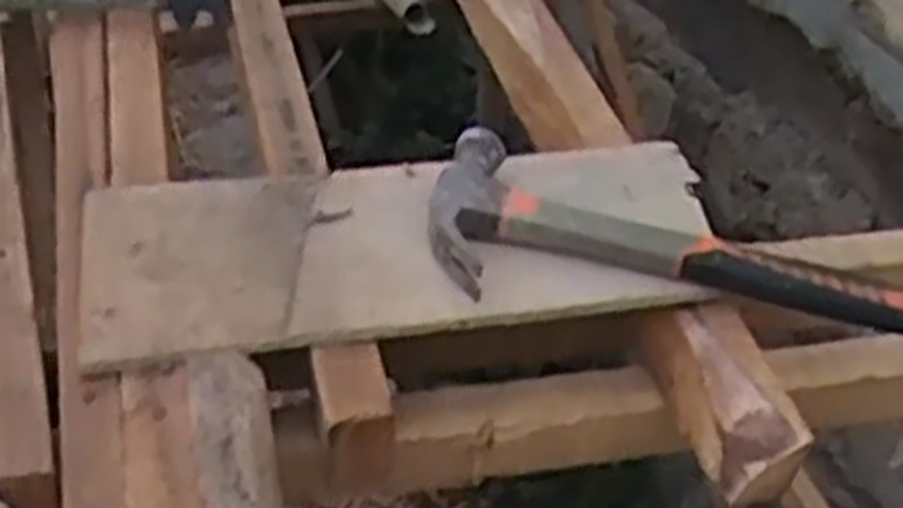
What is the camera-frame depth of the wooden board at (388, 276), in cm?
69.4
